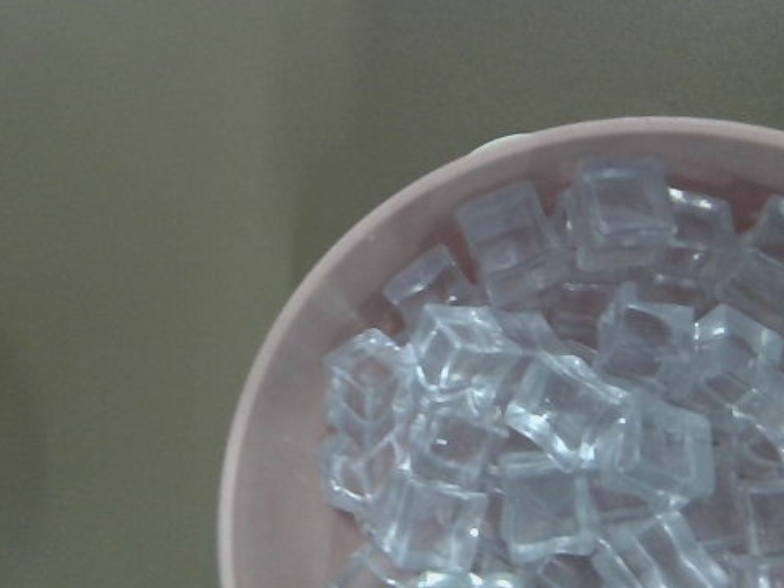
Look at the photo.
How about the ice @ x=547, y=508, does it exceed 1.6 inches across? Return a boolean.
false
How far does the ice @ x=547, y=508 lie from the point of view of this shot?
8.0 inches
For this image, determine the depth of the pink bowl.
8.1 inches
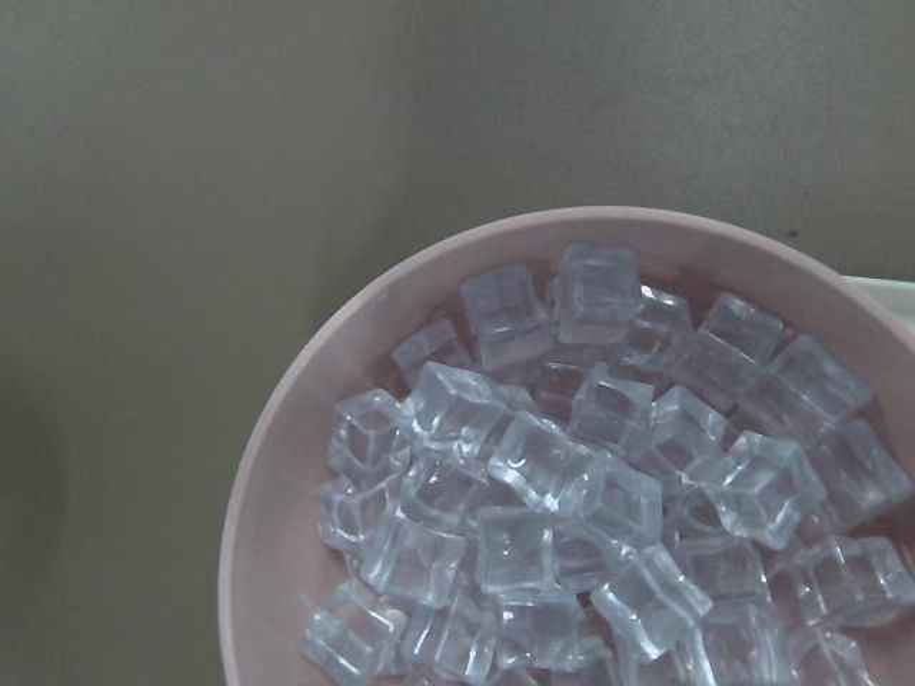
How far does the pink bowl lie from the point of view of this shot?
7.8 inches
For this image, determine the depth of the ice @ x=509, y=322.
7.9 inches
